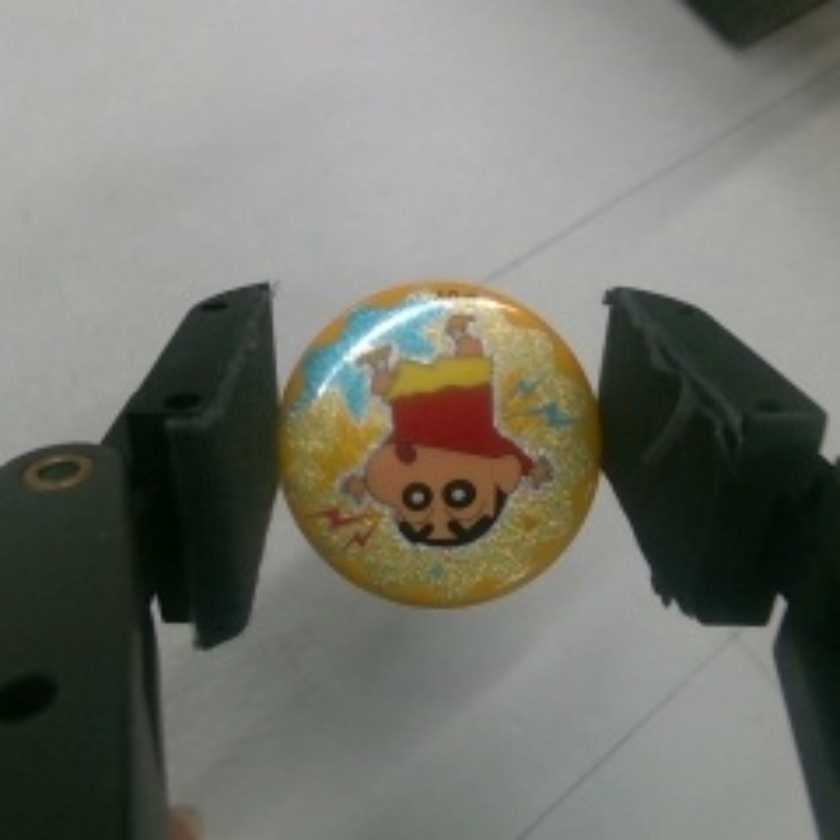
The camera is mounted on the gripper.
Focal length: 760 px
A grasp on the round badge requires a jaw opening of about 4.0 centimeters.
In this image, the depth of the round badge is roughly 9.2 centimeters.
